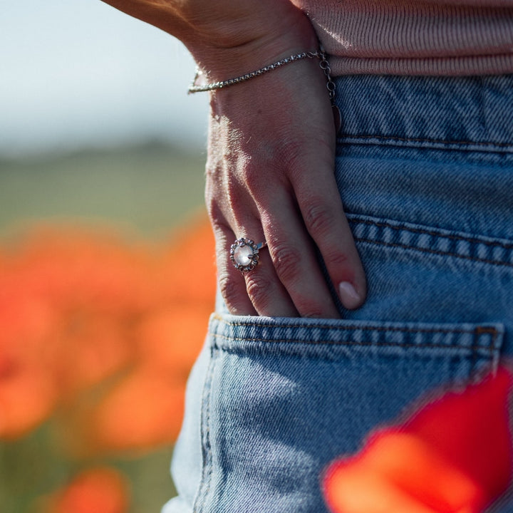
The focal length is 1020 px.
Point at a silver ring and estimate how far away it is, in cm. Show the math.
Location: (245, 254)
Edges: (237, 268), (252, 241)
Size in the image = sqrt((252 - 237)**2 + (268 - 241)**2) = 31 px
True size ~ 1.5 cm
Depth = focal length * true size / size in the image = 1020 * 1.5 / 31 = 49.4 cm
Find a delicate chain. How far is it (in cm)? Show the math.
Location: (269, 68)
Edges: (191, 84), (329, 65)
Size in the image = sqrt((329 - 191)**2 + (84 - 65)**2) = 139 px
True size ~ 6.5 cm
Depth = focal length * true size / size in the image = 1020 * 6.5 / 139 = 47.7 cm
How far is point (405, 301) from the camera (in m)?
0.437
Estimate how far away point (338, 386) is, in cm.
44.4
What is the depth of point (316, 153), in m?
0.465
